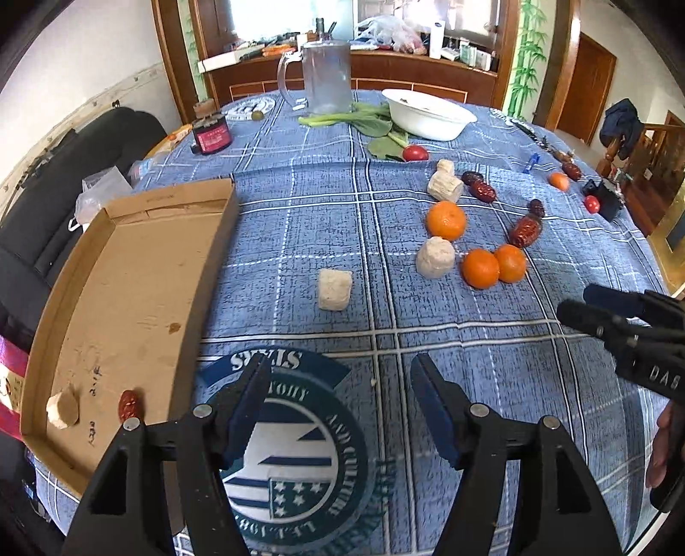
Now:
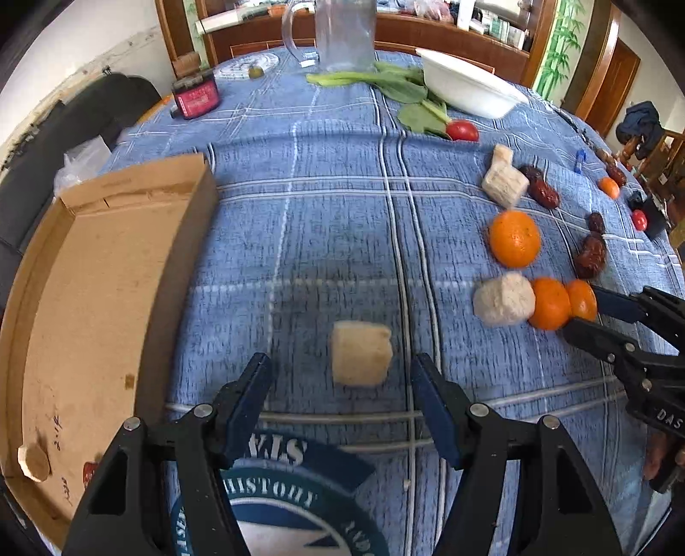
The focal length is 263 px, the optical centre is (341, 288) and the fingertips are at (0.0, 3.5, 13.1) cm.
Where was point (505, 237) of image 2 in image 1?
[435, 220]
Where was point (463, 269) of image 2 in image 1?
[408, 244]
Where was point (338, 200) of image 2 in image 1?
[323, 209]
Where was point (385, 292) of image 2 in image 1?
[353, 260]
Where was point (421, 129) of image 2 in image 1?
[383, 156]
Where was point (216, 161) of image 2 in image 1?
[236, 187]
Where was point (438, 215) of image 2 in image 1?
[392, 213]
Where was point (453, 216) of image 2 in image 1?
[402, 213]
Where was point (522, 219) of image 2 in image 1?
[448, 206]
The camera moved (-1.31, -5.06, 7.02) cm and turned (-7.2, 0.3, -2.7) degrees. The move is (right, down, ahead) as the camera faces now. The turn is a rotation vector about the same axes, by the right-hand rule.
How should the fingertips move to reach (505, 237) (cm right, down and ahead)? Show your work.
Same point in image 1: (435, 220)
Lens distortion: too large to triangulate
Estimated depth ≈ 12.9 cm
Right of the camera ≈ 9.5 cm
Down from the camera ≈ -2.9 cm
Offset = (right, down, depth) - fingertips = (9.5, -2.9, 12.9) - (0.0, 3.5, 13.1) = (9.5, -6.4, -0.2) cm
Would closing now pinch that exact spot? no
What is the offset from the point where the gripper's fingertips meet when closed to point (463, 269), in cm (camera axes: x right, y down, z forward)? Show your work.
Same point in image 1: (408, 244)
Lens distortion: small
Corrected for the turn = (408, 244) rotated by (7.2, -0.3, 2.7) degrees = (411, 213)
Shift in y = 213 - 269 = -56 px
Pixels from centre = 213 - 288 = -75 px
Depth = (focal length · move down - pixels from centre · move ahead) / shift = (263 · (-5.06) - (-75) · 7.02) / (-56) = (-1330.78 - (-526.5)) / (-56) = -804.28 / (-56) = 14.4 cm
Right of the camera ≈ 7.2 cm
Down from the camera ≈ -1.1 cm
Offset = (right, down, depth) - fingertips = (7.2, -1.1, 14.4) - (0.0, 3.5, 13.1) = (7.2, -4.6, 1.3) cm
Would closing now pinch that exact spot? no
